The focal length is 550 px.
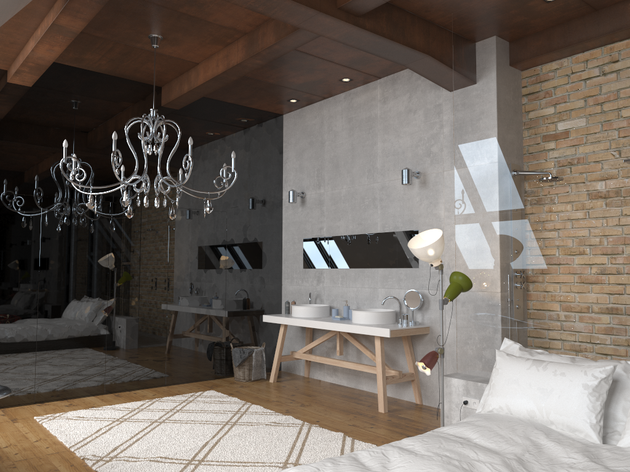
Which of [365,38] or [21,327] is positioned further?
[21,327]

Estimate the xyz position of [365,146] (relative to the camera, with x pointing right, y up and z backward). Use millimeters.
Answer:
(555, 990, -6035)

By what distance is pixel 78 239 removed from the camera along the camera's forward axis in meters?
5.53

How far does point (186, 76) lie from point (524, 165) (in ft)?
11.8

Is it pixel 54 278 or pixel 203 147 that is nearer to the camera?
pixel 54 278

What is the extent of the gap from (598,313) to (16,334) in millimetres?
4918

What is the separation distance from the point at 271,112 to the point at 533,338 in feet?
15.1

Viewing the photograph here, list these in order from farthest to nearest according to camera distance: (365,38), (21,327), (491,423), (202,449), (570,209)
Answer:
(21,327)
(365,38)
(202,449)
(570,209)
(491,423)

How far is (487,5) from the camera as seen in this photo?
164 inches

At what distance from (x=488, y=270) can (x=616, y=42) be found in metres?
1.71

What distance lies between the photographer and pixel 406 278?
549 centimetres

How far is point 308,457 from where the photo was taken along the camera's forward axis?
3696 millimetres

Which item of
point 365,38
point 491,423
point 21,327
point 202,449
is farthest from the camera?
point 21,327

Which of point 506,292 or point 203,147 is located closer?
point 506,292

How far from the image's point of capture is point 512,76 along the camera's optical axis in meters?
3.97

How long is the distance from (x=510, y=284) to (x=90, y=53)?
435 cm

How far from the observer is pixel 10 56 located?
16.0 feet

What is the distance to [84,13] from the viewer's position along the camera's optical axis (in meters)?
3.81

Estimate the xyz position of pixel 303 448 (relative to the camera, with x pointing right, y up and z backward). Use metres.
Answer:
(-0.09, -1.52, -3.89)

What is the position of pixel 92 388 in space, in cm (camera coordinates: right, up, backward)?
(-226, -155, -555)

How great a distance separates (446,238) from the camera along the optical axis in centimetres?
513

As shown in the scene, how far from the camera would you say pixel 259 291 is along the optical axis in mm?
6895

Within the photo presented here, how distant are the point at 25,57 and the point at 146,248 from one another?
223 cm
